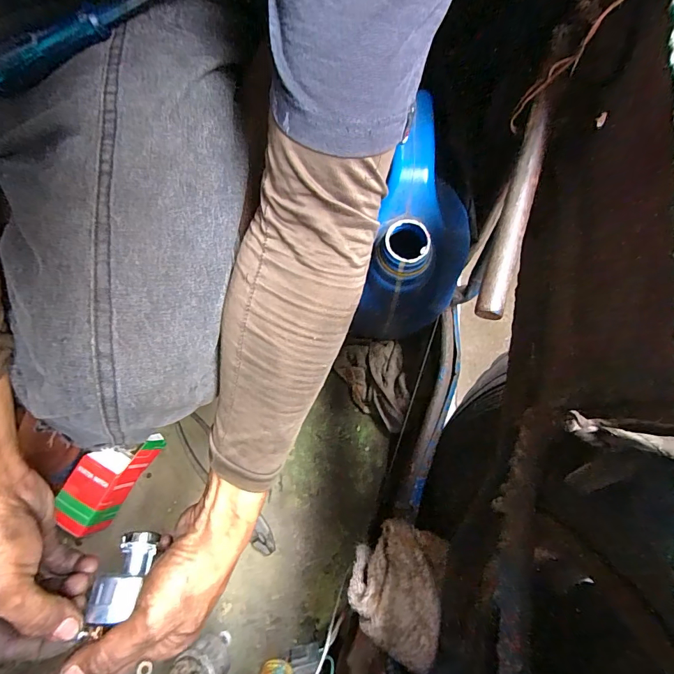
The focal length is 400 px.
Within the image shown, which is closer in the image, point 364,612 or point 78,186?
point 78,186

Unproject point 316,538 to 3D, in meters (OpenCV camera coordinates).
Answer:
(-0.031, 0.305, 0.599)

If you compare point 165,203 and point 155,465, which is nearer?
point 165,203

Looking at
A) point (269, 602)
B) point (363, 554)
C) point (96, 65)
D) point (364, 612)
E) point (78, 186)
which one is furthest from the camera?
point (269, 602)

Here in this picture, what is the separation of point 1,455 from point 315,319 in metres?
0.232

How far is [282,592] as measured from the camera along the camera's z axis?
1.930 feet

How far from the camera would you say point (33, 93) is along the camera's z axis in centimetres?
30.2

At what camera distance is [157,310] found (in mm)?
247

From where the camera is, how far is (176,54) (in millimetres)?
295

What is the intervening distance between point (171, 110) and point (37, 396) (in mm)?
209

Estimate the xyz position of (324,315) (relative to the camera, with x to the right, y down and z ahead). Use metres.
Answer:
(-0.008, -0.014, 0.261)

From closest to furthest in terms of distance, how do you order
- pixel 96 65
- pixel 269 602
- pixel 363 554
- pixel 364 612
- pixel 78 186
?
1. pixel 78 186
2. pixel 96 65
3. pixel 364 612
4. pixel 363 554
5. pixel 269 602

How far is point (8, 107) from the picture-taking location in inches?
12.13

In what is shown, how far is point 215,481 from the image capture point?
0.978ft

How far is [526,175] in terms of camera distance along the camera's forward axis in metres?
0.232

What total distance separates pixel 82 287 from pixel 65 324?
23 mm

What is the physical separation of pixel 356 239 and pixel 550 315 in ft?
0.446

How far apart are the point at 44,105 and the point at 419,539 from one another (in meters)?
0.492

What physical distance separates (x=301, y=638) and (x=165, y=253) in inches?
23.03

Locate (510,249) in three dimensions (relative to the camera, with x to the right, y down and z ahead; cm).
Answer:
(9.5, -4.8, 21.8)

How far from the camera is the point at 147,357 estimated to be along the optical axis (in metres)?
0.244

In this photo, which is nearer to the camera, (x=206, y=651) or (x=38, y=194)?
(x=38, y=194)

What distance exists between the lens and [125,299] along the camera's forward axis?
0.235 m
